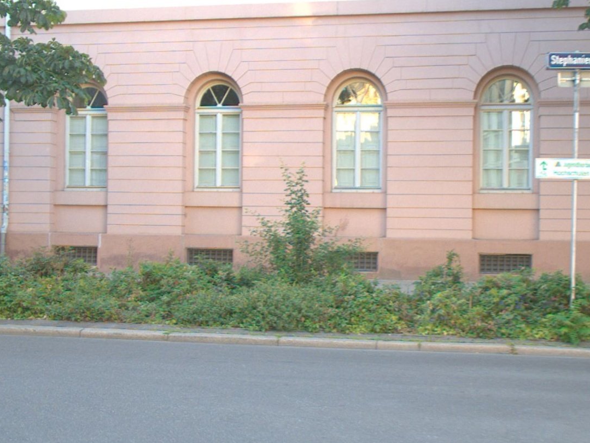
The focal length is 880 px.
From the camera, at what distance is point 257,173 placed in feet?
61.4

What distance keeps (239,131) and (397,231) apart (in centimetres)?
410

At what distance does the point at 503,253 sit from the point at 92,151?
933cm

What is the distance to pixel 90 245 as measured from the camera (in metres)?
19.5

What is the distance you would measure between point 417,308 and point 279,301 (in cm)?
212

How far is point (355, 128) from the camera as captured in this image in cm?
1878

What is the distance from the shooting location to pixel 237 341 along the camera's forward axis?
11.3 meters

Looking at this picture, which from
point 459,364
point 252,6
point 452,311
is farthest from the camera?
point 252,6

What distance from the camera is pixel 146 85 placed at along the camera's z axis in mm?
19183

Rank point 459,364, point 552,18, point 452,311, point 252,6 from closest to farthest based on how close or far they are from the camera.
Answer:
point 459,364
point 452,311
point 552,18
point 252,6

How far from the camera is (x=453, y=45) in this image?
17.8 m

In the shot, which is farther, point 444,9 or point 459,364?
point 444,9

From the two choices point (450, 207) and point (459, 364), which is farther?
point (450, 207)

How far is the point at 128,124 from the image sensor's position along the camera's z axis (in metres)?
19.3

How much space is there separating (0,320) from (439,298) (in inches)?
239

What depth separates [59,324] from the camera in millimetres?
12143

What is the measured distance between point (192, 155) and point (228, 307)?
735 cm

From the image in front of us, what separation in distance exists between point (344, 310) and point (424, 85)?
290 inches

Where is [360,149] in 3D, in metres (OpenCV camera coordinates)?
(1.38, -1.45, 18.64)

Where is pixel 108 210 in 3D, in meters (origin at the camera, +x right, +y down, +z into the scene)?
(-4.13, -0.23, 19.64)

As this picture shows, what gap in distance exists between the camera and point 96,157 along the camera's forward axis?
65.6ft

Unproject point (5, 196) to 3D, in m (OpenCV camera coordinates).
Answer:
(-6.45, -0.54, 19.84)

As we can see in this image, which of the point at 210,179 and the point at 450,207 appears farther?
the point at 210,179
